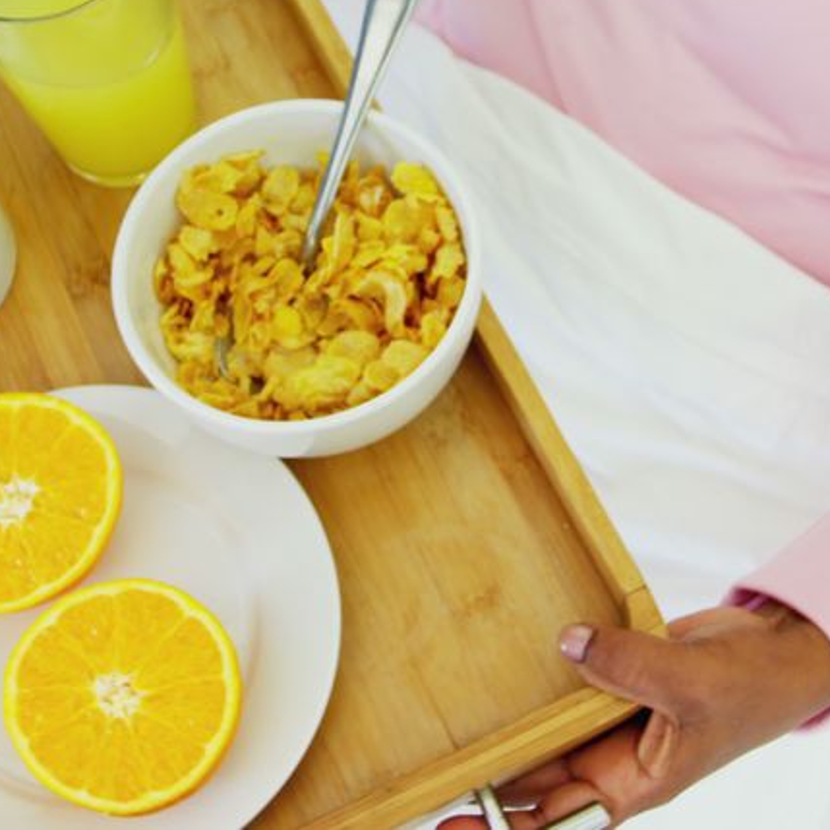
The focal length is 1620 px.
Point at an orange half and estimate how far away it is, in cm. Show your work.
Pixel: (122, 697)
Edges: (24, 761), (223, 631)
Size in pixels = sqrt((223 - 24)^2 + (761 - 631)^2) = 238 px
Real size: about 7.2 cm
Depth = focal length * real size / size in pixels = 1620 * 7.2 / 238 = 49.0 cm
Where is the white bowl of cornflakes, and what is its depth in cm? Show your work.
Pixel: (279, 312)
Edges: (109, 283), (476, 279)
Size in pixels = sqrt((476 - 109)^2 + (283 - 279)^2) = 367 px
Real size: about 12.2 cm
Depth = focal length * real size / size in pixels = 1620 * 12.2 / 367 = 53.9 cm
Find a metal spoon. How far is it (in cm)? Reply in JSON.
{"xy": [351, 111], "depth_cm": 54.2}
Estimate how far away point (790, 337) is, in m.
0.661
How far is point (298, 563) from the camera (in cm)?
52.5
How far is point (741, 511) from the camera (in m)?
0.668
